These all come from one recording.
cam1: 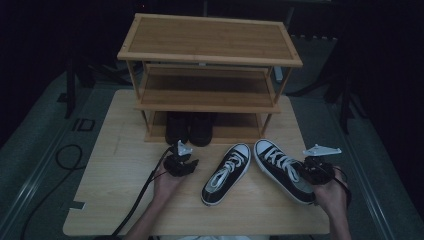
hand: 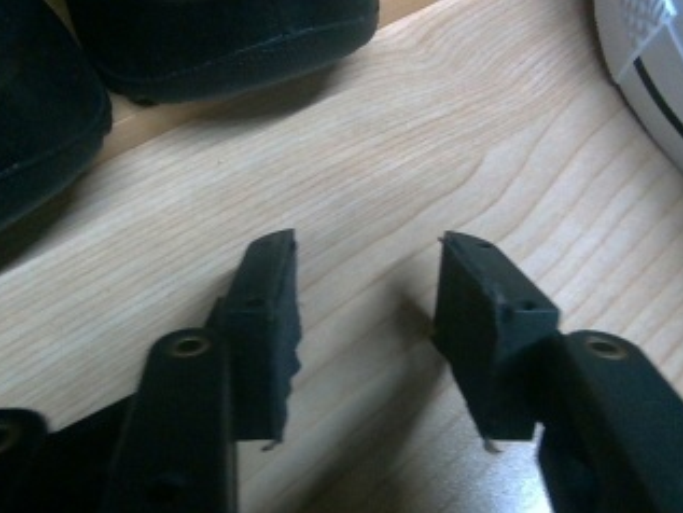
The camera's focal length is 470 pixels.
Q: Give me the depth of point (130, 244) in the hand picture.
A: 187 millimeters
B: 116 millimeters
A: B
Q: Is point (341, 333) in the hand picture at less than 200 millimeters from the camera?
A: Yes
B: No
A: A
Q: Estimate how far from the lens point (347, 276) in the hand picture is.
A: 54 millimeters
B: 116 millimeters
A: B
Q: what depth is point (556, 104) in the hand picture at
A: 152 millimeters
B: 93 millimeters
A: A
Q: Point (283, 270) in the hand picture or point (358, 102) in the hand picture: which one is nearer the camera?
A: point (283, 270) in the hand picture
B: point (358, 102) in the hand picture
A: A
